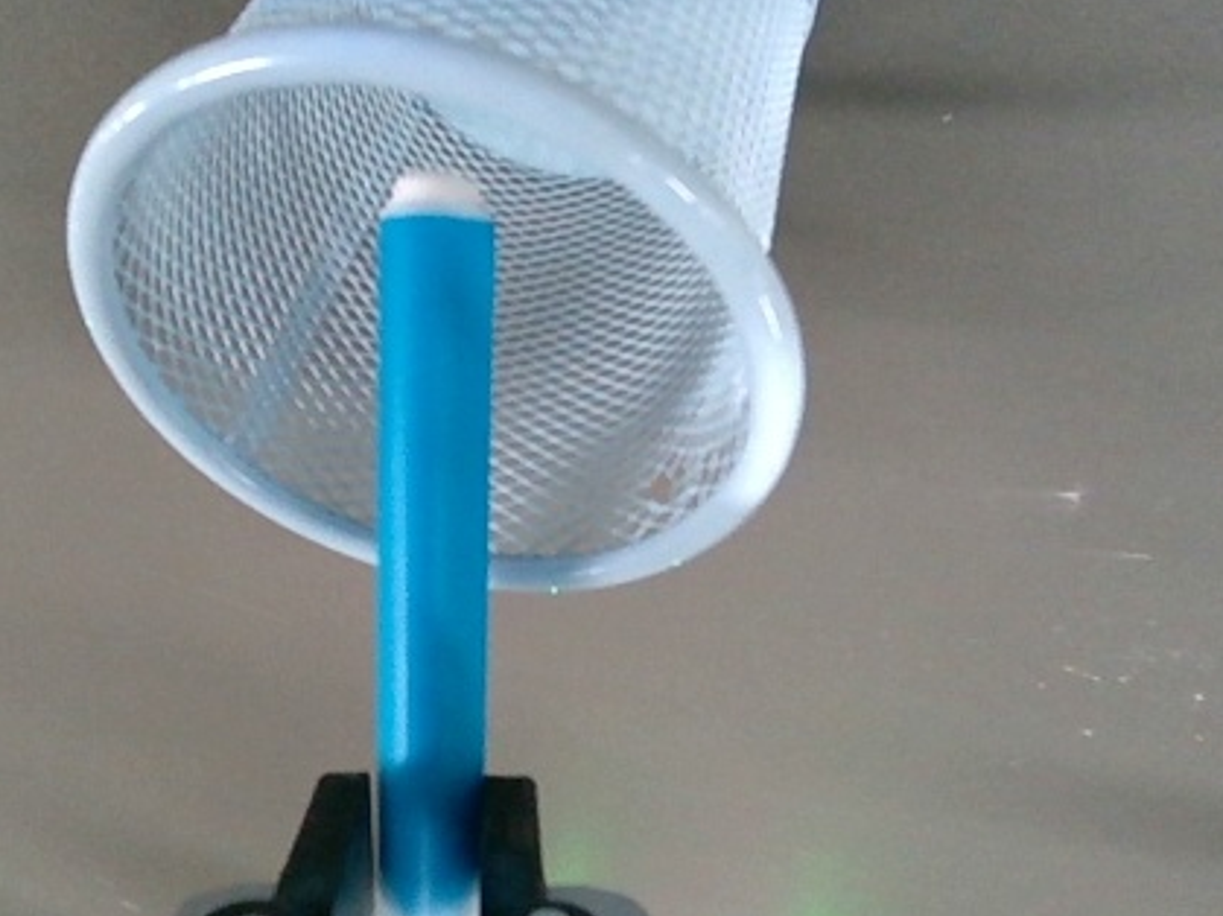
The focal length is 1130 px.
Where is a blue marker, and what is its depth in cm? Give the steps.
Pixel: (436, 231)
Edges: (382, 664), (487, 665)
Size in pixels = √((487 − 382)² + (665 − 664)²) = 105 px
Real size ≈ 1.3 cm
Distance = focal length × real size / size in pixels = 1130 × 1.3 / 105 = 14.0 cm
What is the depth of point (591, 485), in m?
0.170
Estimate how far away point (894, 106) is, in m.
0.198
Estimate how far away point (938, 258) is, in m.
0.219
